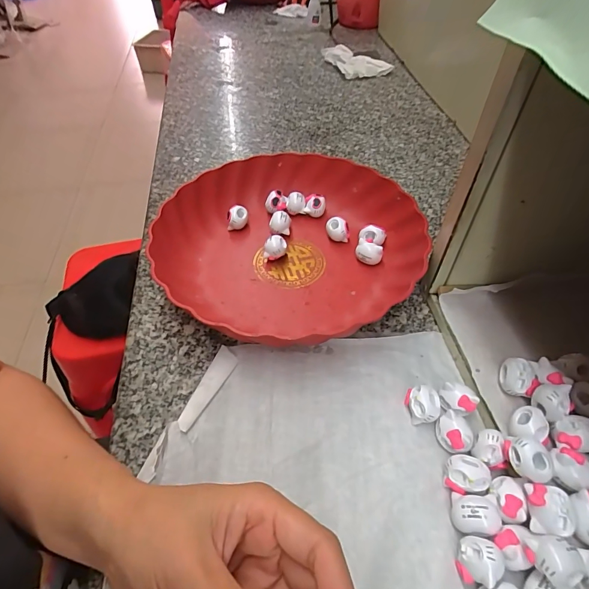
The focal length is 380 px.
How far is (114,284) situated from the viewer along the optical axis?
635 millimetres

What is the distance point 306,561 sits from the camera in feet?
0.498

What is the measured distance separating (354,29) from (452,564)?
1014 millimetres

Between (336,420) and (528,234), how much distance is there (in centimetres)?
20.5

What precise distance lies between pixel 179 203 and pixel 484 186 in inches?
10.98

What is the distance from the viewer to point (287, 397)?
10.96 inches

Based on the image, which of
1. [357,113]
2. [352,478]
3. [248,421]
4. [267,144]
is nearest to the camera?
[352,478]

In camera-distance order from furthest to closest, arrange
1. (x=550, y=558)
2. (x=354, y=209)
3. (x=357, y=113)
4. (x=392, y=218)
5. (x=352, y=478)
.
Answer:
(x=357, y=113)
(x=354, y=209)
(x=392, y=218)
(x=352, y=478)
(x=550, y=558)

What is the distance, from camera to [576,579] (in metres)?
0.186

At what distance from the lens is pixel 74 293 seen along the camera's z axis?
654 millimetres

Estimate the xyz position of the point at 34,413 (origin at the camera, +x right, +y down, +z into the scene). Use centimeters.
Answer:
(-17.4, 8.0, 25.3)

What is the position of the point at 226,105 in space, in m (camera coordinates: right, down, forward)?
(-0.115, -0.320, 0.641)

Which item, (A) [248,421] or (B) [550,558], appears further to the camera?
(A) [248,421]

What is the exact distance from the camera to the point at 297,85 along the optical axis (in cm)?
67.7

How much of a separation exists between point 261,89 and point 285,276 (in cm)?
48.2

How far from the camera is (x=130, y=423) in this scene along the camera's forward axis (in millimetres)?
272

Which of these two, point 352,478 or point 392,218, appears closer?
point 352,478

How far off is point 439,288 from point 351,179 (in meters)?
0.158

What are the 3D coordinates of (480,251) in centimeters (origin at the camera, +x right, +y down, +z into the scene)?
(14.2, -3.3, 29.0)

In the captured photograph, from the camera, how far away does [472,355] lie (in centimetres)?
28.1

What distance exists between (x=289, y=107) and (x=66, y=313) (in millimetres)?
519

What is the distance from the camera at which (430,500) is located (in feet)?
0.762
